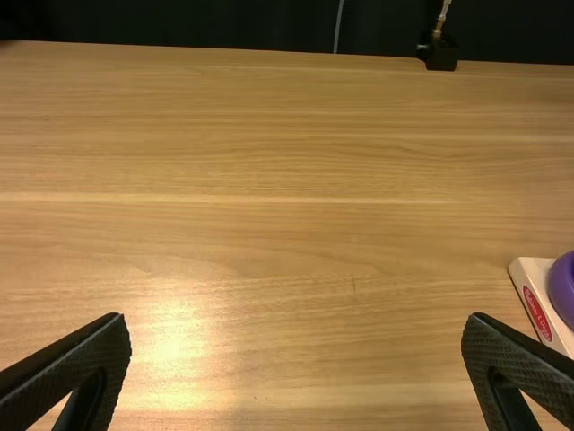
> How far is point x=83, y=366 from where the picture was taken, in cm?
Roughly 6.5 cm from the viewpoint.
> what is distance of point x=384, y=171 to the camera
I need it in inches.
Roughly 13.7 in.
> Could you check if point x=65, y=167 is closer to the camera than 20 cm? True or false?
false
